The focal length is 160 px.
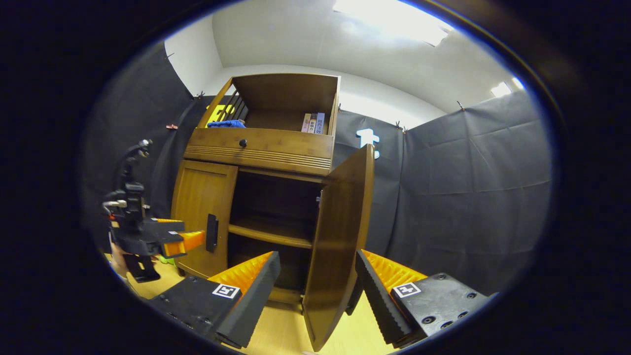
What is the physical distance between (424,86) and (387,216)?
87.46 inches

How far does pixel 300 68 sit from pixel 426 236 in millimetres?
2522

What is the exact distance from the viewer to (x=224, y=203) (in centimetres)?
43.6

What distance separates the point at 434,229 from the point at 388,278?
89.9cm

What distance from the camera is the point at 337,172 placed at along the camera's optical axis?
30.0 centimetres

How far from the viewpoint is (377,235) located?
3.279 feet

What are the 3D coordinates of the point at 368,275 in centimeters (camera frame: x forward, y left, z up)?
(9.5, -3.9, -8.1)

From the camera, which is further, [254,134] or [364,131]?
[364,131]

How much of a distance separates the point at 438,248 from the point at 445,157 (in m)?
0.62

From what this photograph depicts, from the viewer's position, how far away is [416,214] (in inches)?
33.39

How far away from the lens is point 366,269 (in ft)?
0.34

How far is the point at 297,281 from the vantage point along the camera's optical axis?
1.964ft

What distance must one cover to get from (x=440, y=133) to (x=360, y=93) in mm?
1215

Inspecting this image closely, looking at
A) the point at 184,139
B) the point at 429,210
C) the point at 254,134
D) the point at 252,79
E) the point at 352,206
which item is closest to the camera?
the point at 352,206

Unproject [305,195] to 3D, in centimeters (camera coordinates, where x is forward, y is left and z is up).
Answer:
(84.0, 6.0, -8.7)

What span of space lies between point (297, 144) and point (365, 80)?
6.819ft

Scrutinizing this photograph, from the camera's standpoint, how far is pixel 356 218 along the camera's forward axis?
16.6 cm

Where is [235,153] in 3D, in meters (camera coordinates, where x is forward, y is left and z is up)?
(0.469, 0.269, 0.104)

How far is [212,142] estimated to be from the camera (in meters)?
0.48

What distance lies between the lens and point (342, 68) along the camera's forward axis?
1.67m

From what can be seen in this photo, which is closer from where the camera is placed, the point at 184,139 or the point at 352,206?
the point at 352,206

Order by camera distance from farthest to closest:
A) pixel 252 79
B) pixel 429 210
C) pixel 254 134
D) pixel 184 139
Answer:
pixel 184 139, pixel 429 210, pixel 252 79, pixel 254 134
